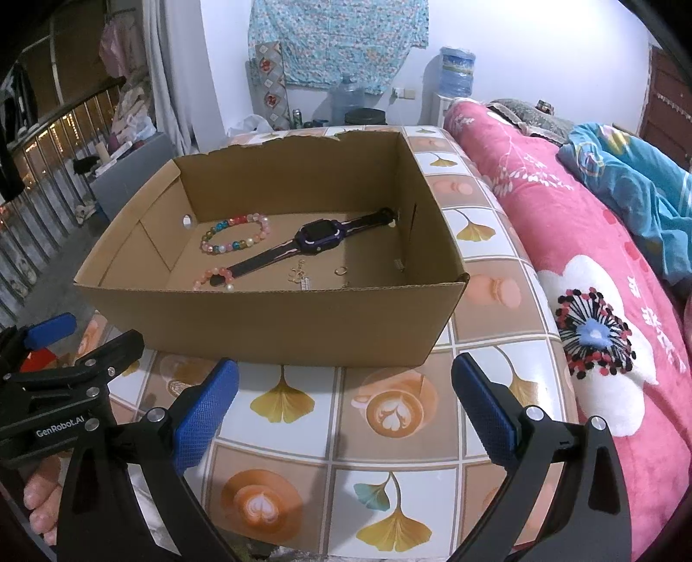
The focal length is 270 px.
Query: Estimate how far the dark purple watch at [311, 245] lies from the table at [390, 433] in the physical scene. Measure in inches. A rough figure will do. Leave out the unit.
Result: 8
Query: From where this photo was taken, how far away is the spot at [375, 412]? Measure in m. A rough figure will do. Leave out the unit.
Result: 0.19
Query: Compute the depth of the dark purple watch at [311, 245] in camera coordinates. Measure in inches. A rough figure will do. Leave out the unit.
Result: 11
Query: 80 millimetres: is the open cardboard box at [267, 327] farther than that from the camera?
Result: Yes.
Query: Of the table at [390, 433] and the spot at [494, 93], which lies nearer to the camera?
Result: table at [390, 433]
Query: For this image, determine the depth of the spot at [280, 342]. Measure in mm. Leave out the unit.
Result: 175
